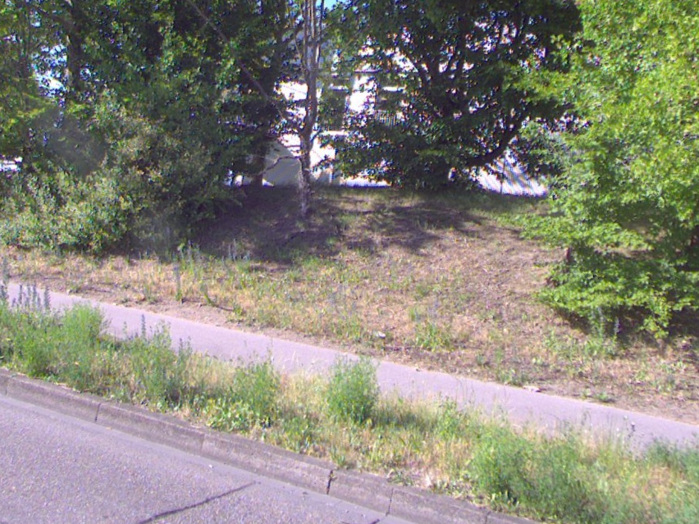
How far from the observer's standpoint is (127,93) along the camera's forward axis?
16.4 meters

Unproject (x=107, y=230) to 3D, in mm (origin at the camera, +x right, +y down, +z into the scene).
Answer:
(-4153, -530, 13457)

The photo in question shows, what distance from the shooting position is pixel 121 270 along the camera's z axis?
42.4 ft

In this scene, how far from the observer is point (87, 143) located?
13.9 meters

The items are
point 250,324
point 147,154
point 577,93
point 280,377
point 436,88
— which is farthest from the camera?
point 436,88

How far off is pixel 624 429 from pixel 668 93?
3824mm

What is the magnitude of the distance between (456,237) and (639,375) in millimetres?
4535

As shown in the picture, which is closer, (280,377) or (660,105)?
(280,377)

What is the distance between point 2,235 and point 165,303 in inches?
176

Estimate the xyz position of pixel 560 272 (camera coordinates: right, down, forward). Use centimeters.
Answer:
(280, 13, 1137)

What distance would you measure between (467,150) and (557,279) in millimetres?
6229

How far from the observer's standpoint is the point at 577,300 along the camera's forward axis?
10.4 m

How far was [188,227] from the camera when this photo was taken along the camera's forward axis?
1371 centimetres

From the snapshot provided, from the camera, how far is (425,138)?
16789 millimetres

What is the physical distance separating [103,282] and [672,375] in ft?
25.8

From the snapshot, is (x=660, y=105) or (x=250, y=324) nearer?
(x=660, y=105)

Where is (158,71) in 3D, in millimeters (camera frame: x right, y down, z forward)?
(-3553, -3408, 14649)

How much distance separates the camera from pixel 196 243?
45.3 feet

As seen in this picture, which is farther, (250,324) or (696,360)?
(250,324)

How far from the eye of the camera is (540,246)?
36.7 feet

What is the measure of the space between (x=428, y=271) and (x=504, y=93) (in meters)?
4.14

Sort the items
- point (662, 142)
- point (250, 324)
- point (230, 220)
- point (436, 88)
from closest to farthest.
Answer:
point (662, 142) < point (250, 324) < point (230, 220) < point (436, 88)

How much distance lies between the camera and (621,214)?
1133 cm
